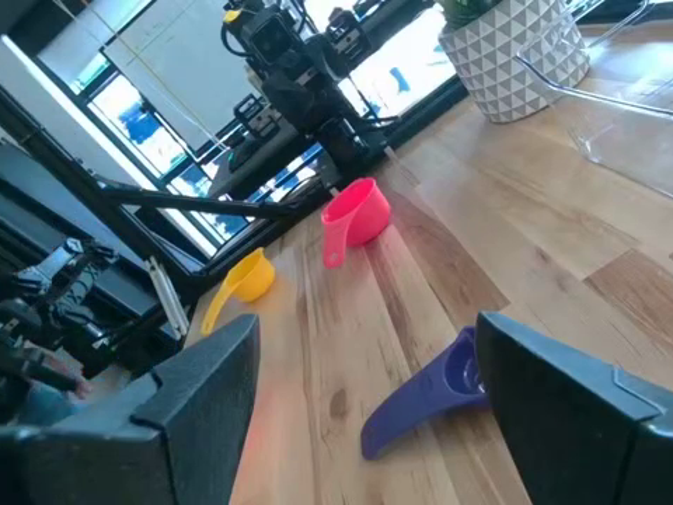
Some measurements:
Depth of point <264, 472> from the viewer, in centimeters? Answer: 35.9 cm
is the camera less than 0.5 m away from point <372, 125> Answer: no
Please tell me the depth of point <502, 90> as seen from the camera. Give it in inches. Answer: 20.4 in
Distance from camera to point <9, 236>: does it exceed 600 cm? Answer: no
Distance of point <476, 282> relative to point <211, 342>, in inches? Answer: 12.5 in
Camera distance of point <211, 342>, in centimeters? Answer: 8.5 cm
